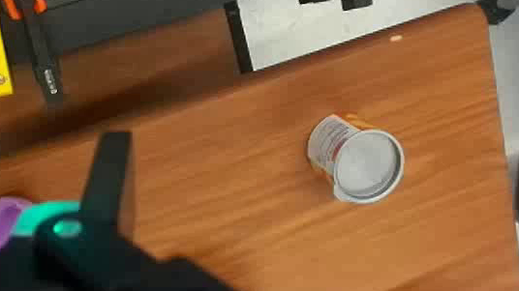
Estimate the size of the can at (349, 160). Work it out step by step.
Real size ~ 8.6 cm
Edges: (306, 147), (401, 177)
Size in the image = sqrt((401 - 306)**2 + (177 - 147)**2) = 100 px
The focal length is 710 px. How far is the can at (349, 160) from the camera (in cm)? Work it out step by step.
Distance from the camera = focal length * real size / size in the image = 710 * 8.6 / 100 = 61.1 cm
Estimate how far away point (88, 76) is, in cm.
70.0
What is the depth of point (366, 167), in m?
0.57
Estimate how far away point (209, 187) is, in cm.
62.1
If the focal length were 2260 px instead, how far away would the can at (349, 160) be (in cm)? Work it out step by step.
Distance from the camera = focal length * real size / size in the image = 2260 * 8.6 / 100 = 194.4 cm
